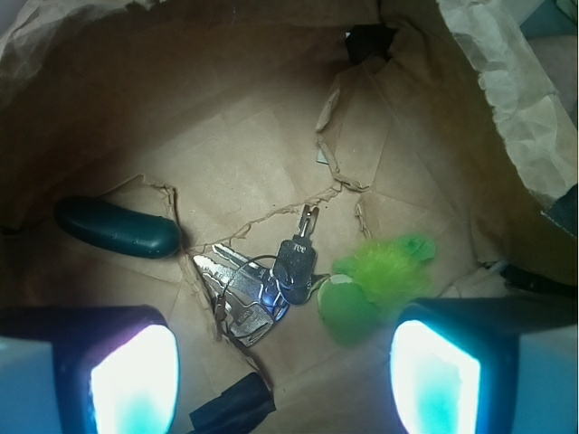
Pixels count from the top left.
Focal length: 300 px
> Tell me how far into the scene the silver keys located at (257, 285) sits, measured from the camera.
The silver keys located at (257, 285) sits about 17.4 centimetres away.
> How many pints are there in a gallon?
There are eight pints in a gallon.
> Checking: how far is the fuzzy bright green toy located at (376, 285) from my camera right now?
Roughly 14.7 centimetres from the viewpoint.
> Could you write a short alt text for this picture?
A bunch of keys, a fuzzy bright green item and a dark green rounded object lie on crumpled brown paper between two glowing gripper fingers.
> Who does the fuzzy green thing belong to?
Can't tell from the photo
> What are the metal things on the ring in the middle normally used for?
opening locks
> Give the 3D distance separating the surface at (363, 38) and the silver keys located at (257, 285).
Best guess: 15.6 centimetres.
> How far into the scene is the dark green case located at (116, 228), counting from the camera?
About 15.7 centimetres.
